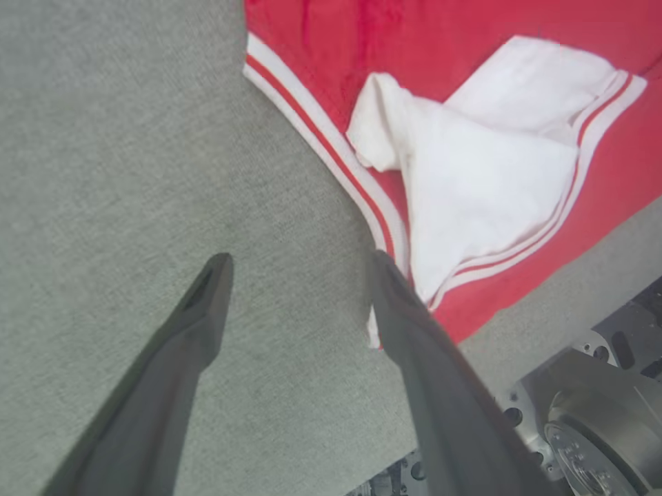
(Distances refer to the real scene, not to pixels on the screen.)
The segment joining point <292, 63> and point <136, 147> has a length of 3.1 inches.
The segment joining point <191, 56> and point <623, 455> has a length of 19.7 inches.
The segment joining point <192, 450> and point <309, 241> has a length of 4.9 inches.
